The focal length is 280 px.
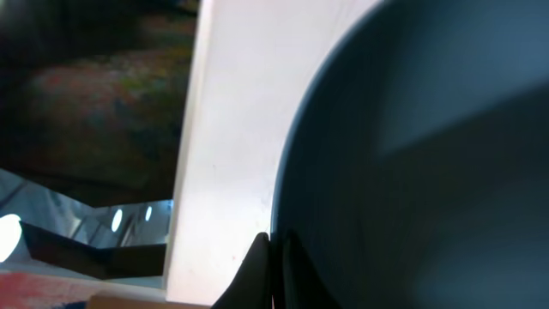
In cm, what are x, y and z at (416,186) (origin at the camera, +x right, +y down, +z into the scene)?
(7.0, 1.6, 13.4)

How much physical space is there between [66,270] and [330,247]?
1.233 meters

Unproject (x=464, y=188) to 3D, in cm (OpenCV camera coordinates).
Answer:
(9.4, 1.7, 13.4)

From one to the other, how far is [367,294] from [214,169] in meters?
0.567

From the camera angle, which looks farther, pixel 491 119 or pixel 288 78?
pixel 288 78

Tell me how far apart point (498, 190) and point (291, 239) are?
114 mm

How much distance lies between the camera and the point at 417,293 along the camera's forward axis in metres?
0.132

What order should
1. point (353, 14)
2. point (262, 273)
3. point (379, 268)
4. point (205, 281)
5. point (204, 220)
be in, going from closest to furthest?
point (262, 273) → point (379, 268) → point (353, 14) → point (204, 220) → point (205, 281)

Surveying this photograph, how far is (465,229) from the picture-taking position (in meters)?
0.135

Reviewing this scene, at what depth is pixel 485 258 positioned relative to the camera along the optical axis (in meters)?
0.134

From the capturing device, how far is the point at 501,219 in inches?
5.25

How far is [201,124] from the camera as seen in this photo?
1.916 ft

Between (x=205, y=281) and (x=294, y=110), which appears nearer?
(x=294, y=110)

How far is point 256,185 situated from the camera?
693 mm

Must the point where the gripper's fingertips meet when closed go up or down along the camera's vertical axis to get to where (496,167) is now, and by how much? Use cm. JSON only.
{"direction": "up", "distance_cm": 2.8}

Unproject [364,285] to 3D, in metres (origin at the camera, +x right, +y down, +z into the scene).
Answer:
(0.042, 0.060, 0.125)

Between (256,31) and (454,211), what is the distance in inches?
16.68

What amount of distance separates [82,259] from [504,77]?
123.5 cm

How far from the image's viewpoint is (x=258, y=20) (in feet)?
1.503

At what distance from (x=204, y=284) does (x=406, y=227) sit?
40.24 inches

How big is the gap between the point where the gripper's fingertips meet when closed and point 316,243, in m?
0.028

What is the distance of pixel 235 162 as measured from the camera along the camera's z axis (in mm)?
647

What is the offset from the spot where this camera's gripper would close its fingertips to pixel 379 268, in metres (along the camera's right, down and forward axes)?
(0.051, 0.019, 0.035)

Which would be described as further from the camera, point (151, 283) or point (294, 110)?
point (151, 283)

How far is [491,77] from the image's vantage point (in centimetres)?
12.7

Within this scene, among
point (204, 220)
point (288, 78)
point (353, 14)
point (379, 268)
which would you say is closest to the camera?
point (379, 268)

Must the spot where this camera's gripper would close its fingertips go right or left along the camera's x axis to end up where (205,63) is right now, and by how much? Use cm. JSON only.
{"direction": "left", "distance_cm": 12.1}
